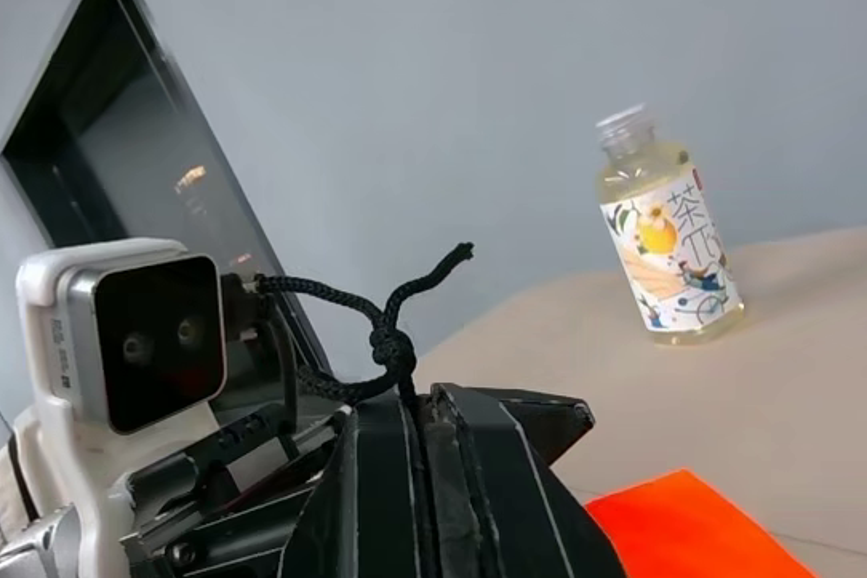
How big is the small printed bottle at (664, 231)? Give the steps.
Real span ≈ 17.1 cm
Edges: (620, 112), (705, 340)
Span in the image = √((705 − 620)² + (340 − 112)²) = 243 px
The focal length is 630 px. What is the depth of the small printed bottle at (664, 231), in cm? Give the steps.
Depth = focal length × real span ÷ span in the image = 630 × 17.1 ÷ 243 = 44.3 cm
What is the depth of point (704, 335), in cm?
44.2
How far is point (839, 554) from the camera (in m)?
0.233
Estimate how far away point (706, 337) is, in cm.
44.3
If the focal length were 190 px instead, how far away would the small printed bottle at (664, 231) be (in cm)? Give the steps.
Depth = focal length × real span ÷ span in the image = 190 × 17.1 ÷ 243 = 13.4 cm
